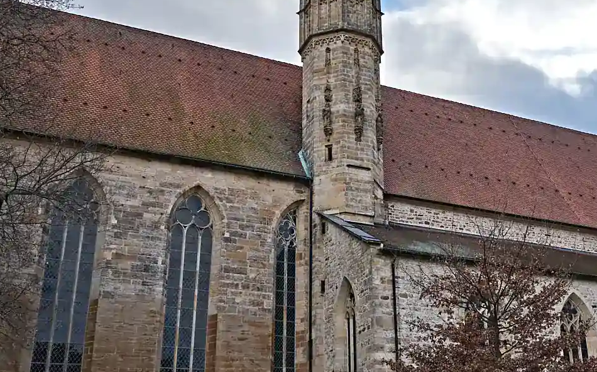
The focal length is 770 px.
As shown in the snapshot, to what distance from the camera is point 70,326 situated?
1652 cm

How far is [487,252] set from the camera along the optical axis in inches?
638

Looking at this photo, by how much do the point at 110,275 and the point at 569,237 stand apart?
13.2 m

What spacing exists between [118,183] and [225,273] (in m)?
3.17

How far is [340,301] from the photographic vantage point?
1757cm

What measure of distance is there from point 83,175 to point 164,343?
4122 millimetres

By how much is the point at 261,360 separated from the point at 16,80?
25.9 ft

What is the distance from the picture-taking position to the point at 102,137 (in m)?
18.3

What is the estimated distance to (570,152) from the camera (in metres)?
27.0

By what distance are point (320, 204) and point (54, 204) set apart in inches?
267

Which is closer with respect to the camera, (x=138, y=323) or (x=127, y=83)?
(x=138, y=323)

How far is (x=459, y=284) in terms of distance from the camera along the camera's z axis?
14.6 m

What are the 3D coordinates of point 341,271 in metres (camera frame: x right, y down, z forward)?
(1.00, 1.95, 17.64)

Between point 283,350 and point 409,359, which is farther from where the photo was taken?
point 283,350

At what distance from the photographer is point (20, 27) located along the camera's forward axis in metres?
15.0

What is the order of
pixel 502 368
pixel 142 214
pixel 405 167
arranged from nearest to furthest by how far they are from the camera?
pixel 502 368
pixel 142 214
pixel 405 167

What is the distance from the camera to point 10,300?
1440cm

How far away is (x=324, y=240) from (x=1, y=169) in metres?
7.89

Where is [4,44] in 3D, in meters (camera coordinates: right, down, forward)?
(-4.84, -2.35, 13.04)

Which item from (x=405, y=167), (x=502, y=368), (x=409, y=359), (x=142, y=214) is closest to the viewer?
(x=502, y=368)

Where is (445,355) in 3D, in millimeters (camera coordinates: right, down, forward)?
(2535, 2900, 13158)

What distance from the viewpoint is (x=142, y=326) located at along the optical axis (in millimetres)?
16814
